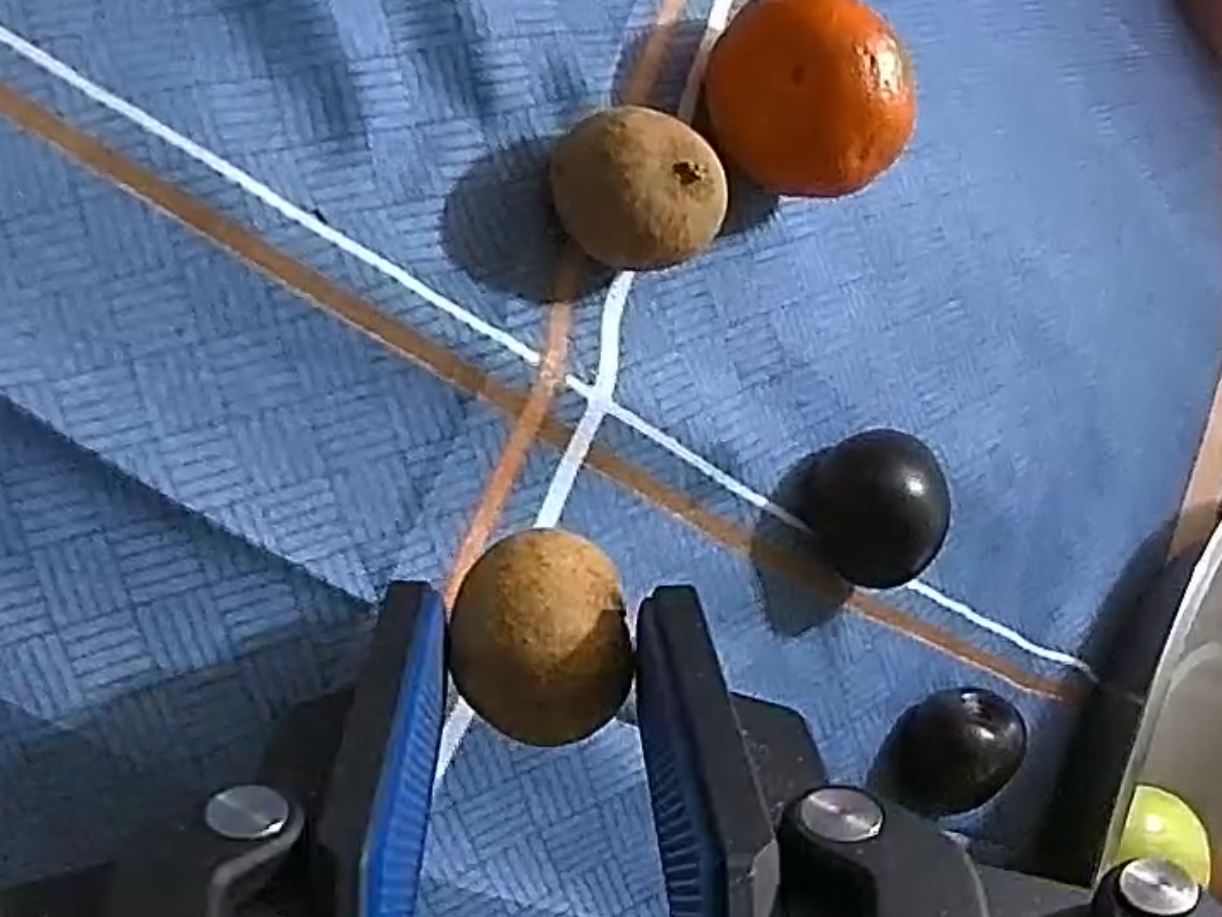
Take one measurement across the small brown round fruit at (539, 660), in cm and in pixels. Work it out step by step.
Physical size: about 2.6 cm
Edge pixels: (539, 529), (539, 746)
Size in pixels = 746 - 529 = 217 px
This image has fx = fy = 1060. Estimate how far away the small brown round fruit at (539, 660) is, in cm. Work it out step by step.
Depth = focal length * physical size / size in pixels = 1060 * 2.6 / 217 = 12.7 cm
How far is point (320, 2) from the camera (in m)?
0.15
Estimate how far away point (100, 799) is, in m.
0.12
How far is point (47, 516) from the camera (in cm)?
12.3
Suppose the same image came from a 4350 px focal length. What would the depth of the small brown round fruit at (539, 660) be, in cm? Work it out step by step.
Depth = focal length * physical size / size in pixels = 4350 * 2.6 / 217 = 52.1 cm
